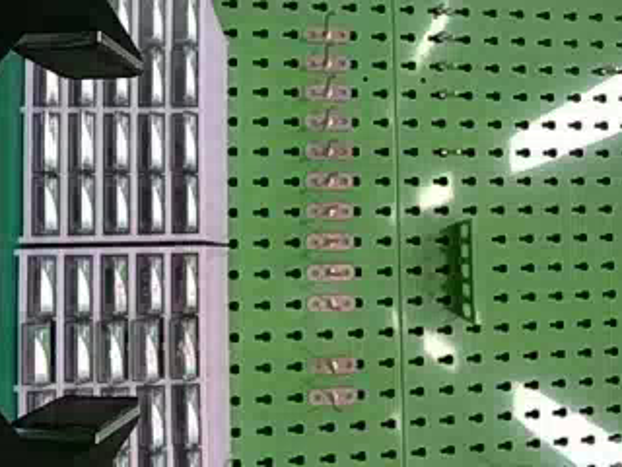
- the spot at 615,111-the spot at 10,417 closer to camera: The spot at 10,417
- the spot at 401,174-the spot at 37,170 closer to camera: The spot at 37,170
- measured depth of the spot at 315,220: 68.8 cm
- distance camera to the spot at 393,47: 70.5 cm
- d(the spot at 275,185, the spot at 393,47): 31.0 cm
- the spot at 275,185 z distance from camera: 69.2 cm
